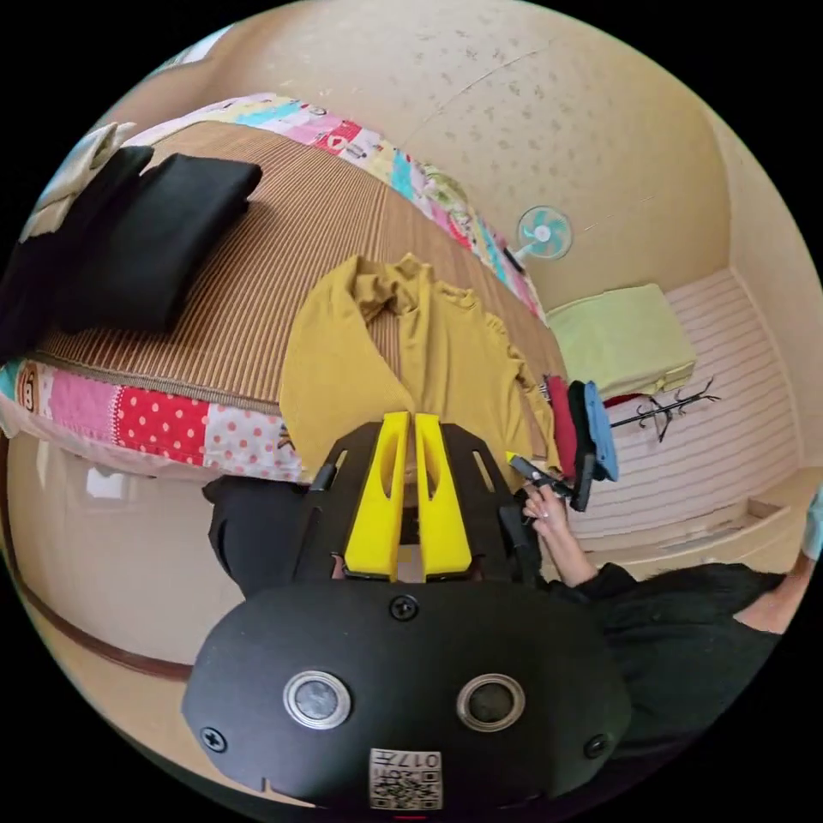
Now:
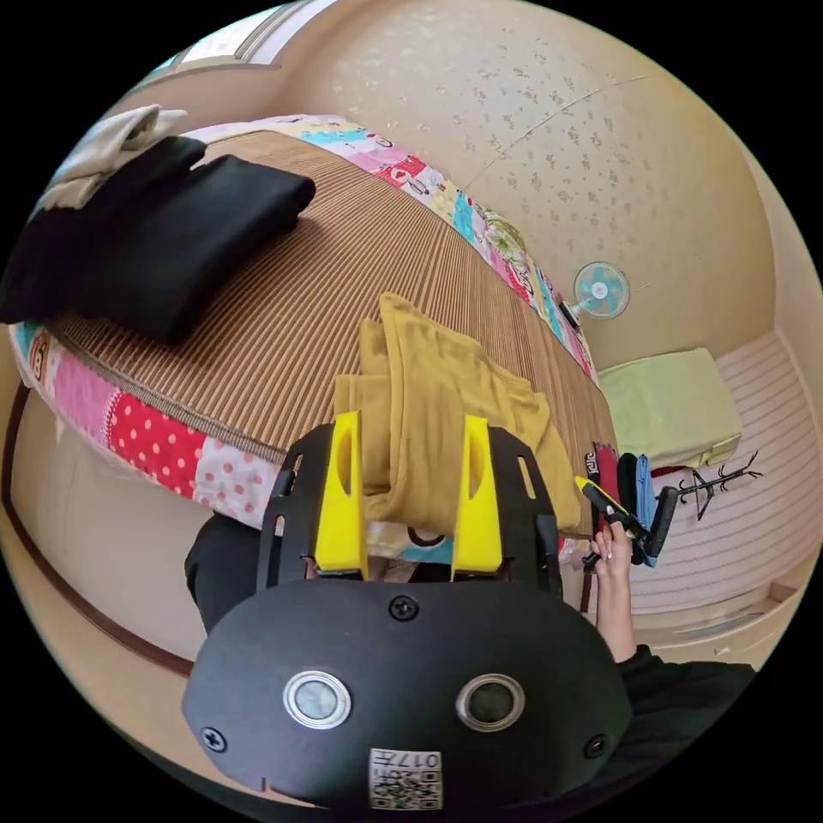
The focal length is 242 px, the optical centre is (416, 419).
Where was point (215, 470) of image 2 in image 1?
[221, 431]
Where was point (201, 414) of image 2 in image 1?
[202, 386]
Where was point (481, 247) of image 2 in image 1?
[421, 202]
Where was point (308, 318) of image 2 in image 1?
[274, 290]
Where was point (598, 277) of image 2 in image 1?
[541, 221]
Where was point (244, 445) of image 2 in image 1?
[243, 404]
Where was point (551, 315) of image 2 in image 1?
[495, 261]
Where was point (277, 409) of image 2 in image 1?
[264, 369]
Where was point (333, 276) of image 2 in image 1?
[288, 250]
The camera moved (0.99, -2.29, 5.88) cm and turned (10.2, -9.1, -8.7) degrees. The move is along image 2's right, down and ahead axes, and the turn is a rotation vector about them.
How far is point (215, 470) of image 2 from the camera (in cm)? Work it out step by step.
In image 1: (221, 431)
Lens distortion: too large to triangulate
Estimated depth ~ 16.4 cm
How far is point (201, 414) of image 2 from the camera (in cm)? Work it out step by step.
In image 1: (202, 386)
Lens distortion: too large to triangulate
Estimated depth ~ 16.1 cm
